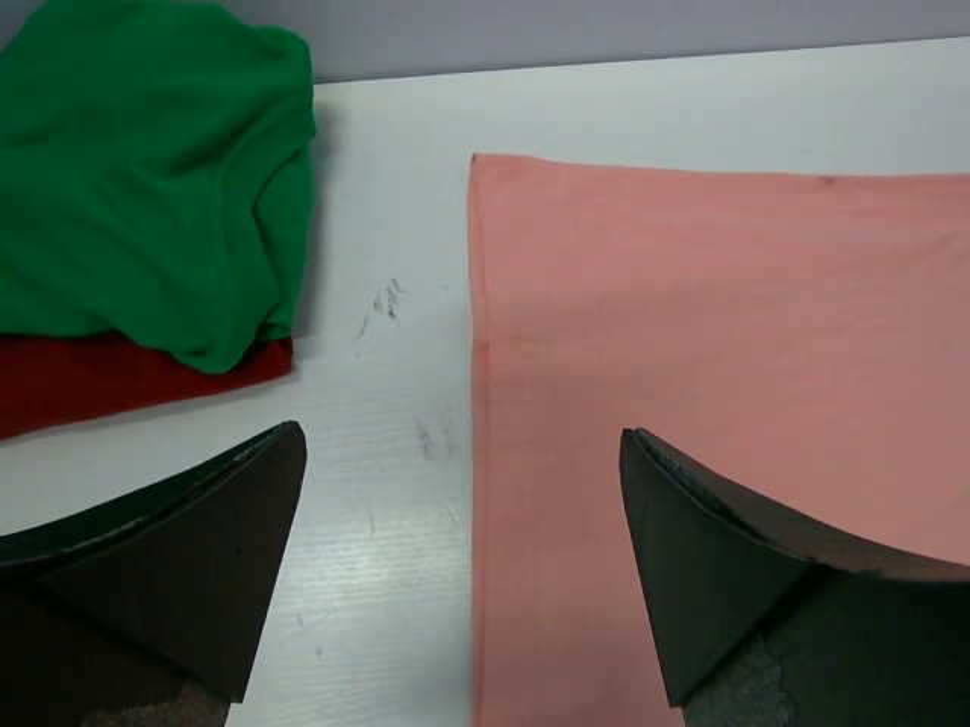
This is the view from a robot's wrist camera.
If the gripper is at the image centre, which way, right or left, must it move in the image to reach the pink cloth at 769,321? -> right
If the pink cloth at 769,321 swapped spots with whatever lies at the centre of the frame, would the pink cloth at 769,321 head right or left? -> left
